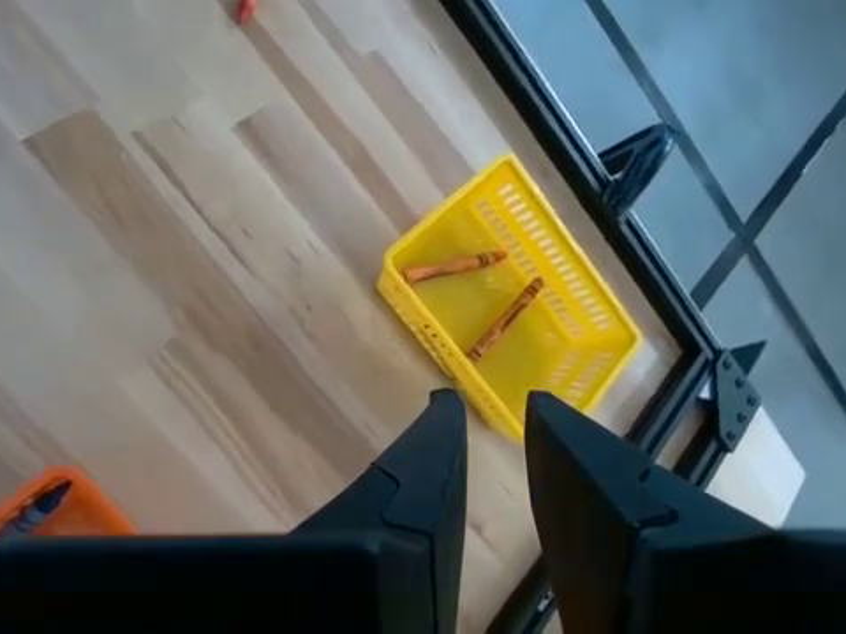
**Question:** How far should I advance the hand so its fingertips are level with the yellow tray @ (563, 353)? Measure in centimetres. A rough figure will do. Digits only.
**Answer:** 27

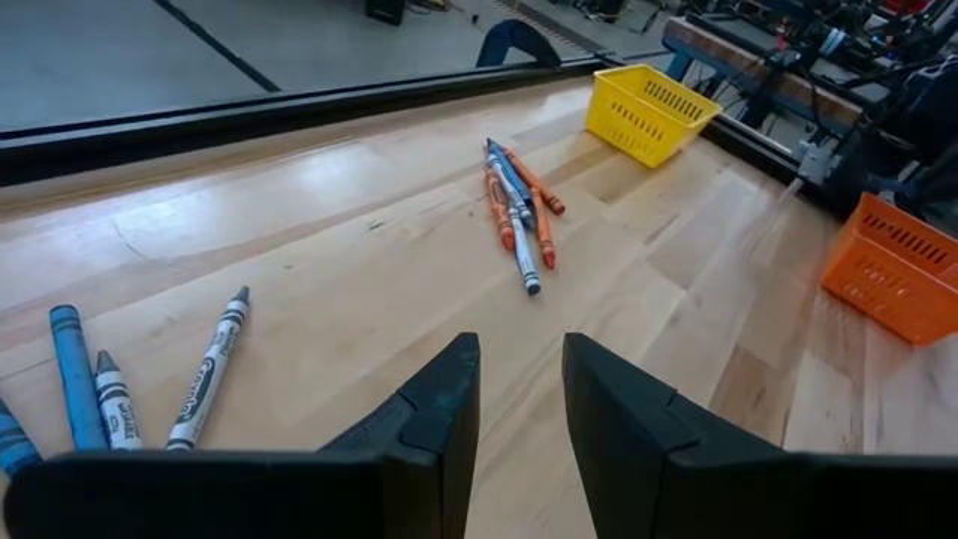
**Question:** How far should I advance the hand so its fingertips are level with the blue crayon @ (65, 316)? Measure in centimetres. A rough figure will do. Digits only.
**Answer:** 7

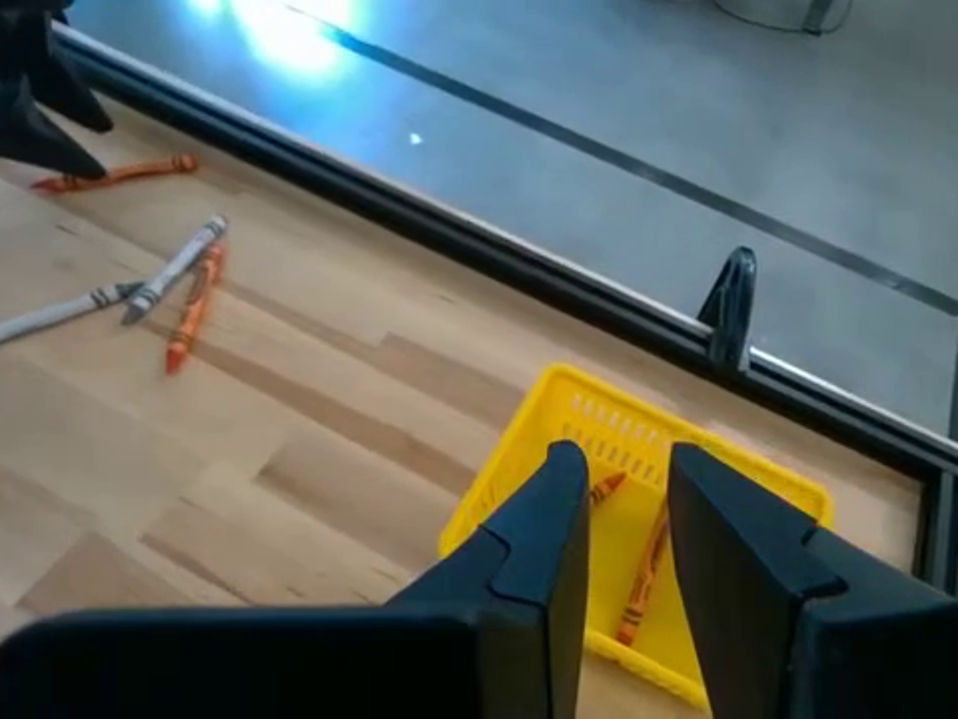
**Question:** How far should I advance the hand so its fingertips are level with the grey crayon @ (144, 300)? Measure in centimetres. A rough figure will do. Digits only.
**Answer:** 26

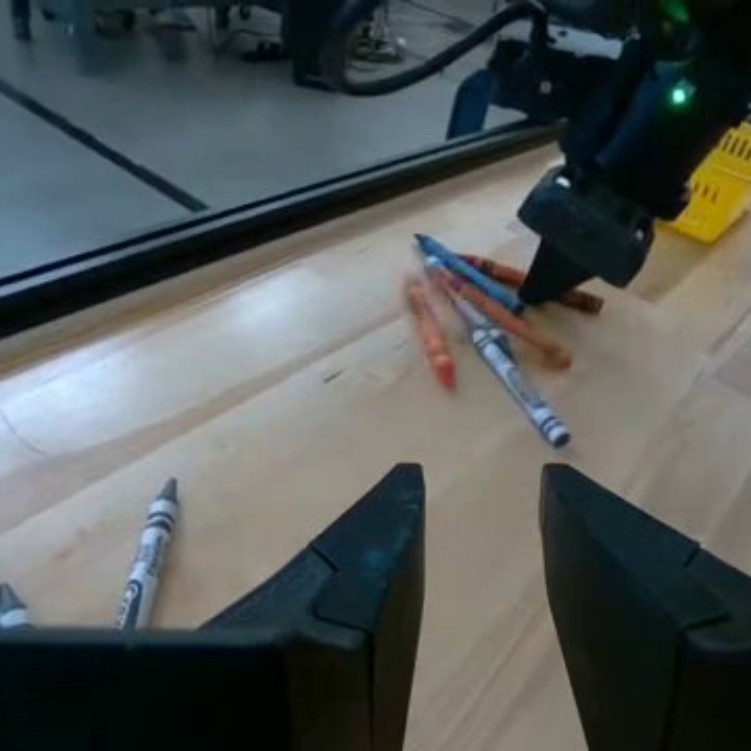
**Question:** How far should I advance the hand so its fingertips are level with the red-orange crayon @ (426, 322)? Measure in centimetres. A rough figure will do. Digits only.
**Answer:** 24

